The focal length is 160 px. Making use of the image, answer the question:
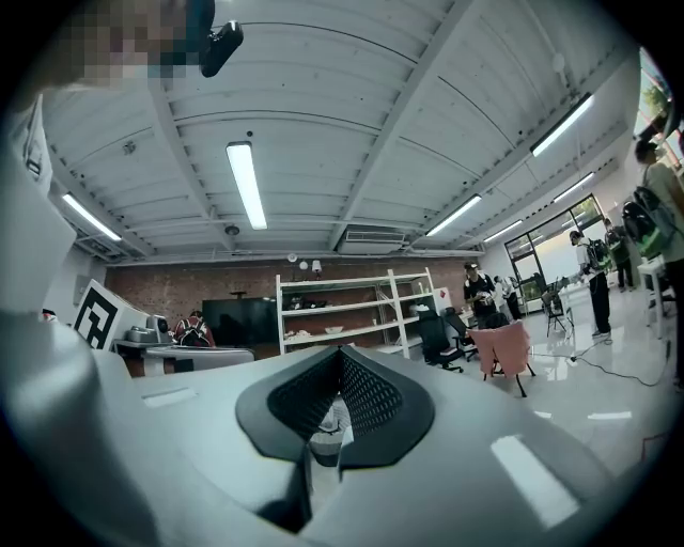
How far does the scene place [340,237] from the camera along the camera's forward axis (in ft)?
10.333

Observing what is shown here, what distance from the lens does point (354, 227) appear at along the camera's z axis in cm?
287.9

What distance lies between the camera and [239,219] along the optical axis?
199.8cm

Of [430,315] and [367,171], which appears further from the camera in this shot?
[430,315]

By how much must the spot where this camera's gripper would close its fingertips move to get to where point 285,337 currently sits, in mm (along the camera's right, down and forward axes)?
(-817, 941, 2077)

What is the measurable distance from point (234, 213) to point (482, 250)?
7127 millimetres

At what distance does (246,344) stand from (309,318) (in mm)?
1155

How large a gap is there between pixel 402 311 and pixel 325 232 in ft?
7.671

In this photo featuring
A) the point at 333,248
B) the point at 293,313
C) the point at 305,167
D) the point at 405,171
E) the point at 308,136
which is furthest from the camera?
the point at 333,248

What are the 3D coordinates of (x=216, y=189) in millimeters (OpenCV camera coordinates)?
(-1599, -1017, 1614)

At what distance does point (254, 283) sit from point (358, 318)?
6.963 ft

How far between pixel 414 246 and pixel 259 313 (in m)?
4.076

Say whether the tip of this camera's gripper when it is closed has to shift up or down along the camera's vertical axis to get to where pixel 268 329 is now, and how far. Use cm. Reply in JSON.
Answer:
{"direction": "down", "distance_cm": 87.9}

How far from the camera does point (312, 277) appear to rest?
124.49 inches

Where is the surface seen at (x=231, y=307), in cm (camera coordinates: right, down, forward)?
(-176.1, 60.2, 222.9)

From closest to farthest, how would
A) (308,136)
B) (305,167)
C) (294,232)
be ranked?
(308,136)
(305,167)
(294,232)

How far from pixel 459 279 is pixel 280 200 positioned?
5.263 metres

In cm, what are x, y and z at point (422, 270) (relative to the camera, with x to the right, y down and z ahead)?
(216.4, 3.9, 405.3)

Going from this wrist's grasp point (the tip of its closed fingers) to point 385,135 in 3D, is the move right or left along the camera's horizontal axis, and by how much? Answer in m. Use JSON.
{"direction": "right", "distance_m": 0.416}

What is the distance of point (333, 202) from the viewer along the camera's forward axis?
229.6cm

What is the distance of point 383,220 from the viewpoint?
296.3 cm

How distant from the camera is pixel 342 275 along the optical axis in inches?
132.13

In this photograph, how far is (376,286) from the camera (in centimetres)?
341.5

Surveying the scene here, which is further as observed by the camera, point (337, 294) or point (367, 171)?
point (337, 294)

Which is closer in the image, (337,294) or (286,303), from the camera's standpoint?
(286,303)

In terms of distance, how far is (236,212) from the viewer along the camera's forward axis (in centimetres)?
210.3

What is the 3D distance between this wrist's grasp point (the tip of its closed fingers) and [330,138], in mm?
1841
